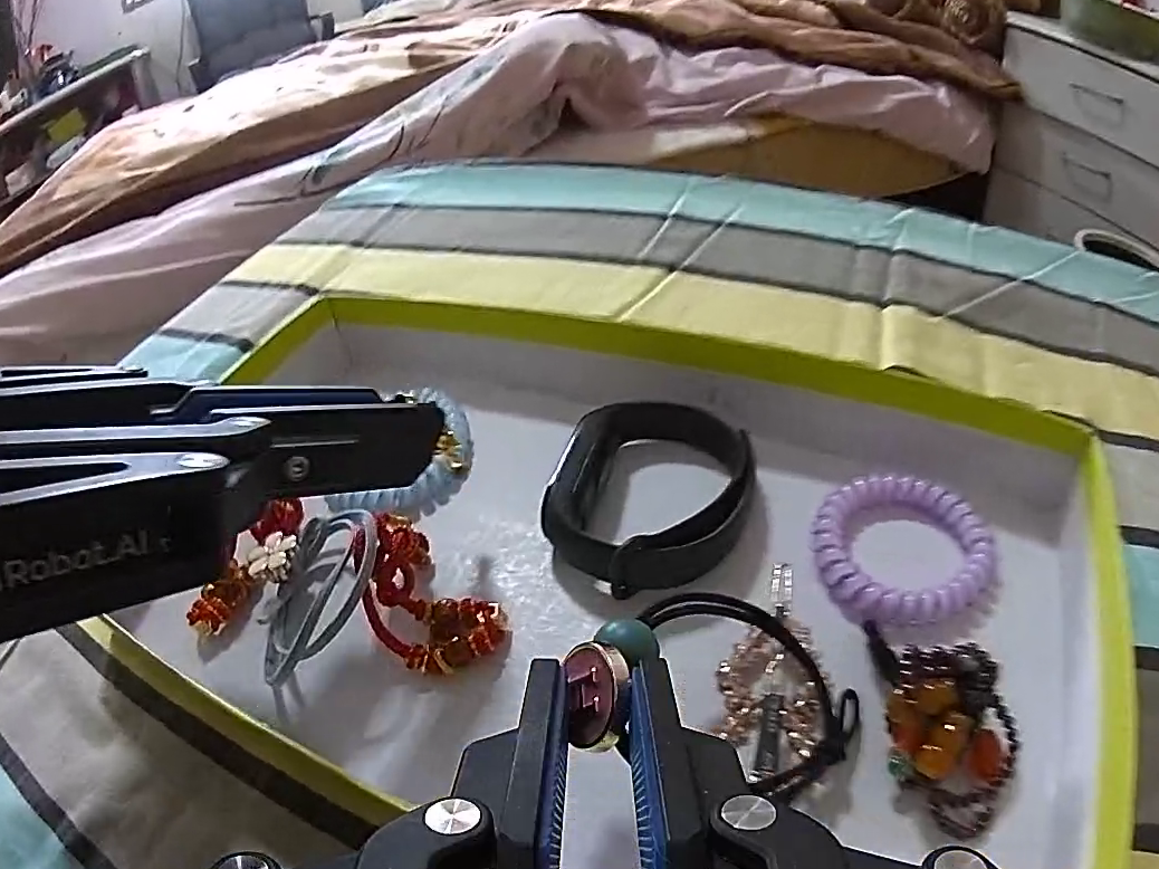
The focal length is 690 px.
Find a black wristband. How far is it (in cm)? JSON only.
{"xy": [661, 559], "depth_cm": 16.8}
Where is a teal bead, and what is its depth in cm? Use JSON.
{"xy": [624, 634], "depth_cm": 13.1}
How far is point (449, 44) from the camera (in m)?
1.216
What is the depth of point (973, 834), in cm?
12.4
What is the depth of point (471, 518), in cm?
20.3
